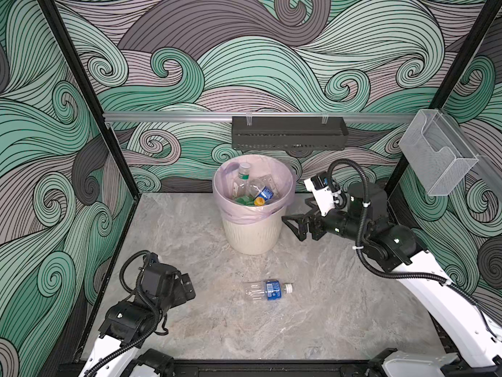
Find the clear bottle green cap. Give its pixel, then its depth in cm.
(242, 189), 97.1 cm
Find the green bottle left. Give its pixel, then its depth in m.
(246, 200), 0.921 m
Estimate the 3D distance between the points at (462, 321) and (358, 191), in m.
0.26
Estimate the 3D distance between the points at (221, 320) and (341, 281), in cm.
44.5
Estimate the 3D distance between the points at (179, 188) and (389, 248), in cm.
99.2
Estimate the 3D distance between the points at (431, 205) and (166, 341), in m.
1.04
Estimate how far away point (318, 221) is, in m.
0.59
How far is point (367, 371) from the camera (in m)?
0.76
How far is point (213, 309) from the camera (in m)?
0.89
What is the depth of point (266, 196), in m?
0.91
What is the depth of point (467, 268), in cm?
82.6
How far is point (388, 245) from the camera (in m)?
0.47
